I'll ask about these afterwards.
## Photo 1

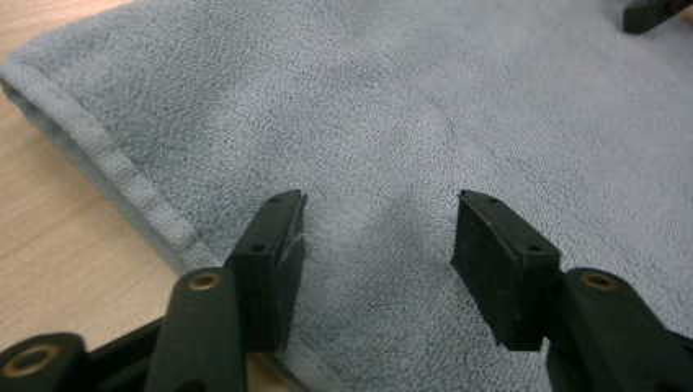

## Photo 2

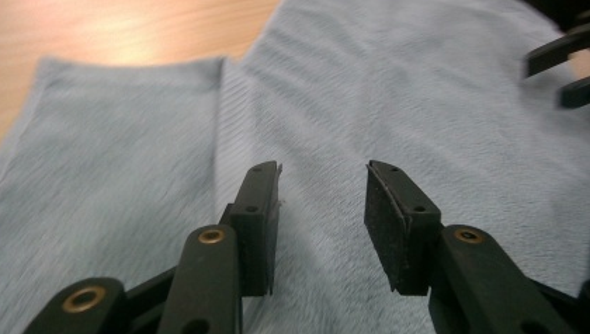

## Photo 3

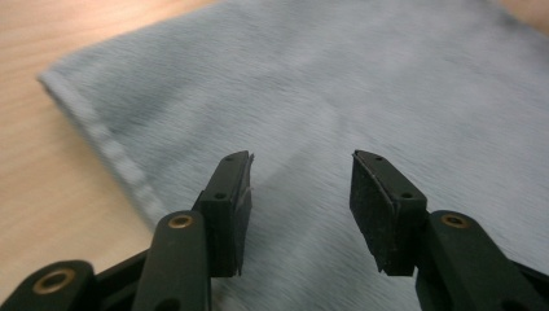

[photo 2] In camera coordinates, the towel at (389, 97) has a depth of 24 cm.
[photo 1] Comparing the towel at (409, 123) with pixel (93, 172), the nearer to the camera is pixel (93, 172).
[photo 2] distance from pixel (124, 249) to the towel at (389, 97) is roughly 21 cm
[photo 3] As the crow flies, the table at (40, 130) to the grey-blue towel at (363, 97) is 18 cm.
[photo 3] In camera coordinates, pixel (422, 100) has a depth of 20 cm.
